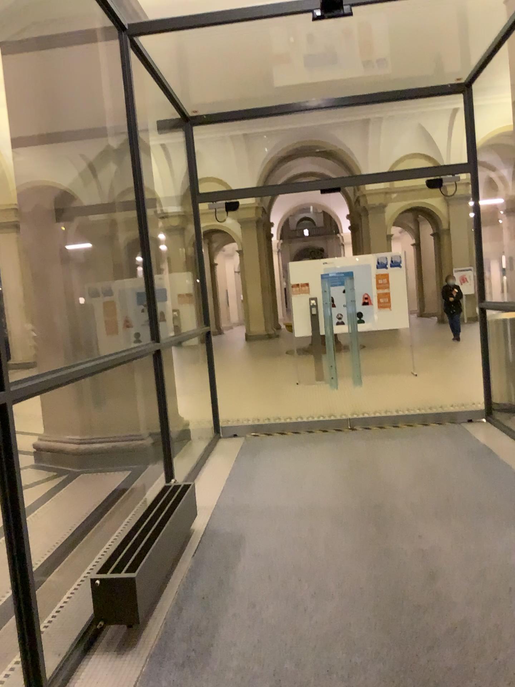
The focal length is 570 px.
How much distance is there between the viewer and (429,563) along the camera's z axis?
2.82m

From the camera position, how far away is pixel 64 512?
4047mm

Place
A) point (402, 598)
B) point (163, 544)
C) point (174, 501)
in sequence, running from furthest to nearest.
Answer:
point (174, 501)
point (163, 544)
point (402, 598)

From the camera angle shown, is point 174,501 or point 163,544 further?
point 174,501

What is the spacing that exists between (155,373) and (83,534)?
114 centimetres

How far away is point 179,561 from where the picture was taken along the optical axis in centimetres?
301

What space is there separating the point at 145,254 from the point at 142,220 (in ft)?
0.78

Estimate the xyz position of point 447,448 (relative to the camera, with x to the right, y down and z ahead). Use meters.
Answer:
(1.55, 0.91, 4.63)

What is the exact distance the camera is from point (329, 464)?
4551mm

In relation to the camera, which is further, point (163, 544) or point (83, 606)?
point (163, 544)

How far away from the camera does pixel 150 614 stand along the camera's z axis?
2578 millimetres

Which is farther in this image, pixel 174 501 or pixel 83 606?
pixel 174 501

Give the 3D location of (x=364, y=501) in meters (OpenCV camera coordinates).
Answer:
(0.70, 1.07, 3.71)

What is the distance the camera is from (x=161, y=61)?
13.8 feet

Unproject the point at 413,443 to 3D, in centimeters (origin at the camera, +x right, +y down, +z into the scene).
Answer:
(134, 91, 489)

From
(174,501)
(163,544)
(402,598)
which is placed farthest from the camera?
(174,501)

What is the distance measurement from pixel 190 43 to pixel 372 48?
1.39 m

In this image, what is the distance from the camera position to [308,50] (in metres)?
4.33

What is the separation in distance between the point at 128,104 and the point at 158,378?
1.83 meters

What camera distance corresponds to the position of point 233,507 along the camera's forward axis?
3.79 m

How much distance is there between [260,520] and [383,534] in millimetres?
768

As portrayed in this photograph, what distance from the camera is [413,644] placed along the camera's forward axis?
2.20m

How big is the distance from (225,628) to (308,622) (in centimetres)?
35
